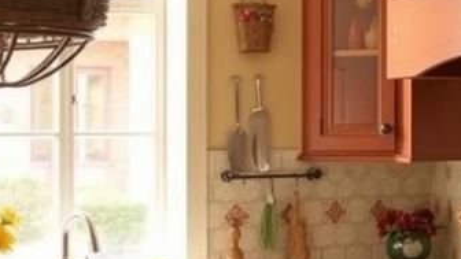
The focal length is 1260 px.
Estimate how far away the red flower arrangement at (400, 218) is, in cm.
510.5
